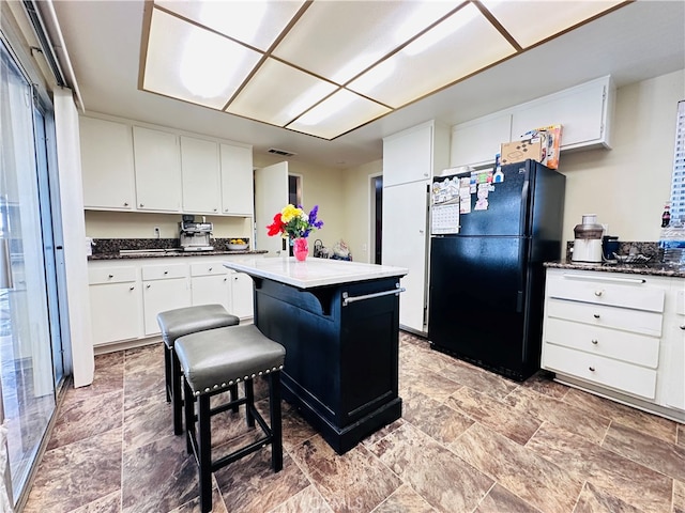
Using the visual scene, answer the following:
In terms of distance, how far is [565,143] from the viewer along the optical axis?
235cm

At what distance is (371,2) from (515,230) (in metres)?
1.78

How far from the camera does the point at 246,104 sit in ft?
8.70

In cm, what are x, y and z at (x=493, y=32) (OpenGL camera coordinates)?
(92, 136, -174)

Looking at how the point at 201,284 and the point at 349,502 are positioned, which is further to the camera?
the point at 201,284

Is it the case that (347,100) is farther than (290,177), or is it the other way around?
(290,177)

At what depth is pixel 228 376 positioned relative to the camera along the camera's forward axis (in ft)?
3.90

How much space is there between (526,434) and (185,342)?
1.93m

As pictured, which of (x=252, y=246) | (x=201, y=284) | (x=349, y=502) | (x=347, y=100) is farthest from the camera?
(x=252, y=246)

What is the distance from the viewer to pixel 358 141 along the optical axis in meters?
3.67

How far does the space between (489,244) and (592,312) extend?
32.3 inches

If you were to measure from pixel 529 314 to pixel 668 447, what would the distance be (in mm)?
952

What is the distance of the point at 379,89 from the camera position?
2.41 m

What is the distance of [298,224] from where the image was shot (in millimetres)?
2037

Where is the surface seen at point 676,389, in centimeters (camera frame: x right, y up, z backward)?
(202, -80, -173)

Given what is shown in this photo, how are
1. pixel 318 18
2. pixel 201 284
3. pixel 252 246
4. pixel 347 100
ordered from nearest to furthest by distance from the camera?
pixel 318 18, pixel 347 100, pixel 201 284, pixel 252 246

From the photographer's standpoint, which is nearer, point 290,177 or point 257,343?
point 257,343

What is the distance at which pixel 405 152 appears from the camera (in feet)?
10.7

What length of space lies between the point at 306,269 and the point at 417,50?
164cm

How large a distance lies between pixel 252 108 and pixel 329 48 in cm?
115

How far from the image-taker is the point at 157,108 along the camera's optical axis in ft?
8.92

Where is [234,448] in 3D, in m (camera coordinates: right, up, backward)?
(-0.58, -1.04, -1.56)

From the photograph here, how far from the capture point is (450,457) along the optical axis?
149 centimetres
